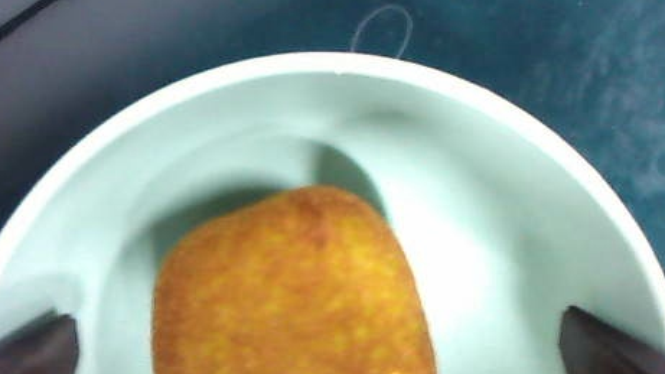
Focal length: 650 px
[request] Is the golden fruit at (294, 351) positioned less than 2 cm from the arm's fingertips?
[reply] yes
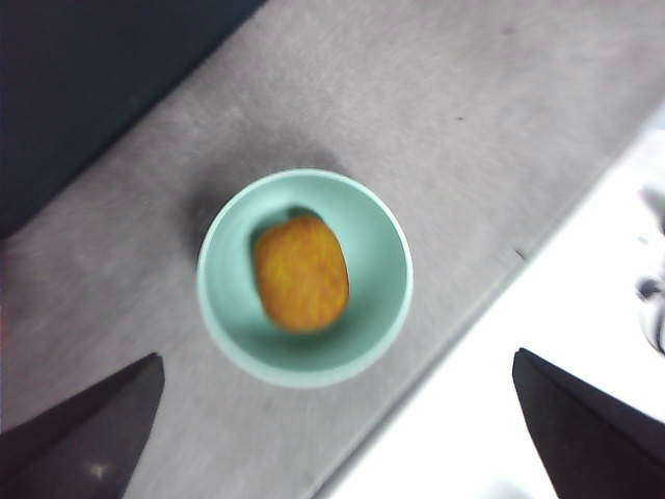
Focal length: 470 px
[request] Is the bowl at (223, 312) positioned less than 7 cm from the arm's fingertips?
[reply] no
